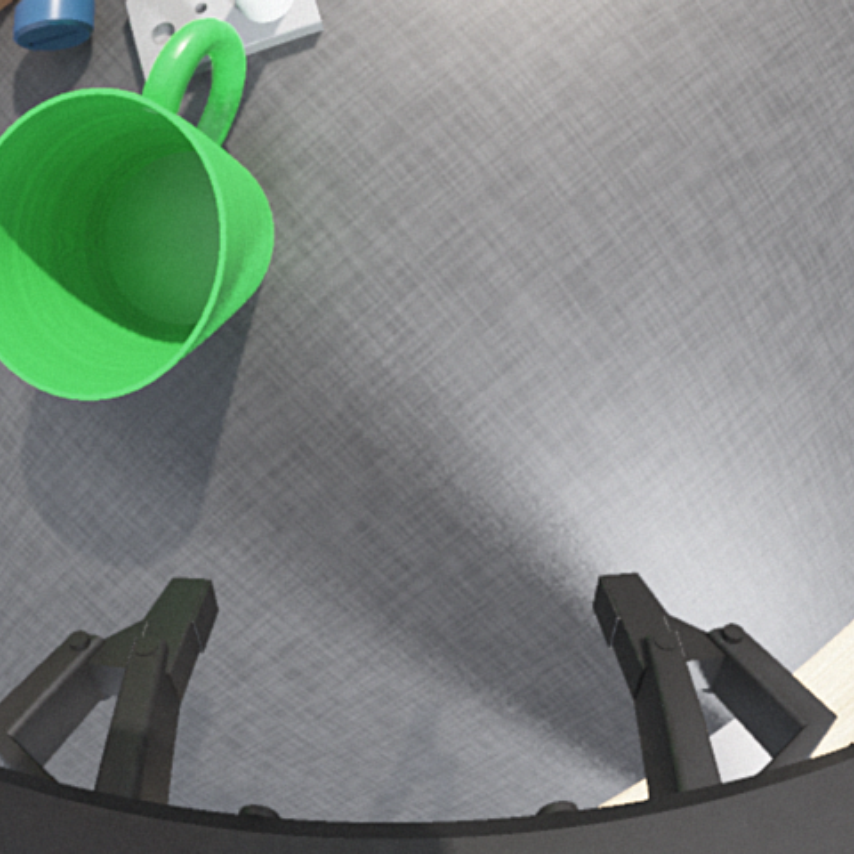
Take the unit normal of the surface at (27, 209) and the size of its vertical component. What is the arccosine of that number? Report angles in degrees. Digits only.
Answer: 87
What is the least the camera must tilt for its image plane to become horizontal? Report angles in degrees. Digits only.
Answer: 19
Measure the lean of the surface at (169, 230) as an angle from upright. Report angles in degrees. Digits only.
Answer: 90
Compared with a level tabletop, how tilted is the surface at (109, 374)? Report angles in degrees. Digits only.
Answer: 88
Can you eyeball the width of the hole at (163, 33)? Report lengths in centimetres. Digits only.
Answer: 0.9
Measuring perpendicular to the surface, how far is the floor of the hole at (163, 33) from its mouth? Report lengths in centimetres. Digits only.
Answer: 0.4
